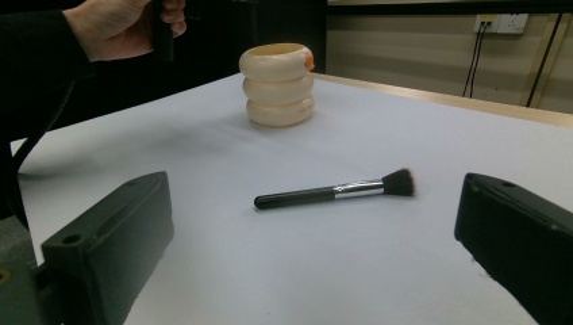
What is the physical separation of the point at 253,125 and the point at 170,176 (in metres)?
0.148

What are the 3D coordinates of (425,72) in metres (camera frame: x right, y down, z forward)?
(0.697, -0.449, 1.465)

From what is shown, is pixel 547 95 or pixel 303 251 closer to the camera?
pixel 303 251

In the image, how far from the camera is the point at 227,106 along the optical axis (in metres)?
0.517

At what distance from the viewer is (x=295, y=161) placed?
0.336 metres

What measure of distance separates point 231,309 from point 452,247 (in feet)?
0.530

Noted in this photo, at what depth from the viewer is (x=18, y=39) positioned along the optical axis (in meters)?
0.296

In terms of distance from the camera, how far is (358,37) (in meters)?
1.626

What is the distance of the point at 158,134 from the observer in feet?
1.438

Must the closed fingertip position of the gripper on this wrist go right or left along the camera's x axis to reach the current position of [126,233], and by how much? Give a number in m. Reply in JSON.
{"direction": "left", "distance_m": 0.044}

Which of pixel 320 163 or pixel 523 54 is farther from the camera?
pixel 523 54

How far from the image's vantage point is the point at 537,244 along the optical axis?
0.210 feet

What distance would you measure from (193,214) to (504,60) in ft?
4.835

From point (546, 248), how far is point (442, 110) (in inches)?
15.87

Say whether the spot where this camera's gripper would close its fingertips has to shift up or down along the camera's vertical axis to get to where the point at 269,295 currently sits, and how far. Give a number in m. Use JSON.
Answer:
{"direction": "down", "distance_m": 0.082}

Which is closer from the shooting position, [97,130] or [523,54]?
[97,130]

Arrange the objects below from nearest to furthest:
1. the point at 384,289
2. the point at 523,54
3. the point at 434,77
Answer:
the point at 384,289, the point at 523,54, the point at 434,77

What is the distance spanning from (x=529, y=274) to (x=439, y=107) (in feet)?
1.350

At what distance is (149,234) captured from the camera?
0.245 ft

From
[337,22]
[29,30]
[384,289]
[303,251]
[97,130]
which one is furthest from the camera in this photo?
[337,22]

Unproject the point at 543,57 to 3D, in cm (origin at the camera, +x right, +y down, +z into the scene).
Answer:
(102.2, -41.4, 115.6)

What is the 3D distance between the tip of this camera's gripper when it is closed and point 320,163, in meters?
0.219

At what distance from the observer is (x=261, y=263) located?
0.717 feet

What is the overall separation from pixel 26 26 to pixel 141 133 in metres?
0.185

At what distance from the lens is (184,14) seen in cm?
34.3

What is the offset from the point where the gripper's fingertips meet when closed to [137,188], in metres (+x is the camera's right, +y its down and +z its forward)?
(-0.048, 0.000, -0.036)

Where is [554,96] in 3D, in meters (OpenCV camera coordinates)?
(1.099, -0.267, 1.194)
